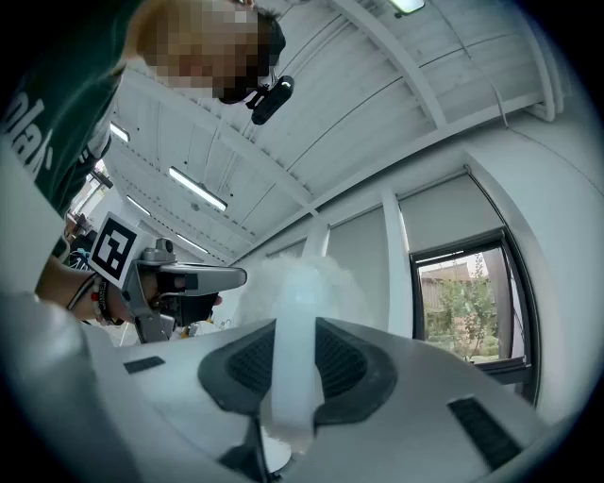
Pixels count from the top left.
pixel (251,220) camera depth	262.1 centimeters
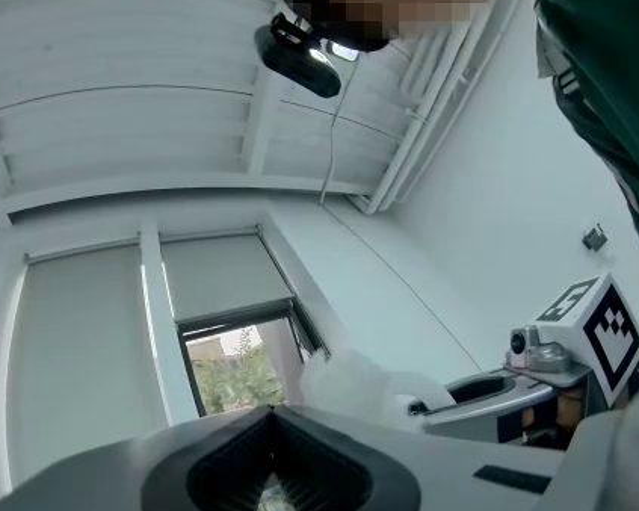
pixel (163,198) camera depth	124.4 centimeters
